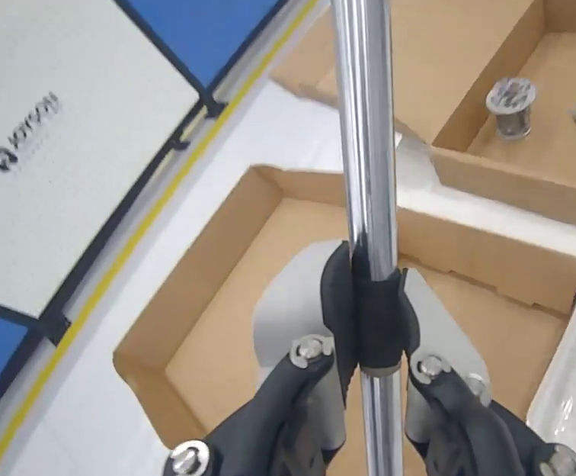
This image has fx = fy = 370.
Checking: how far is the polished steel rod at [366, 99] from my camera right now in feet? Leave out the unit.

0.3

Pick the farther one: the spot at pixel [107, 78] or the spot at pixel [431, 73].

spot at pixel [107, 78]

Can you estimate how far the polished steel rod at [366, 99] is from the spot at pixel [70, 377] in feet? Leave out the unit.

5.7

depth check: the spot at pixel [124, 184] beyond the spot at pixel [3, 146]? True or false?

True.

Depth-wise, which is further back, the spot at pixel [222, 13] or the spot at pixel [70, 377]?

spot at pixel [222, 13]

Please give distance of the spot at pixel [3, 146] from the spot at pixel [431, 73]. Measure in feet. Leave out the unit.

5.4

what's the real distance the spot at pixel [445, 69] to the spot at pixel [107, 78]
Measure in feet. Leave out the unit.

5.3

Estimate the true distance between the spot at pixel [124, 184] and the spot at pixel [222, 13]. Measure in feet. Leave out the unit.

3.3

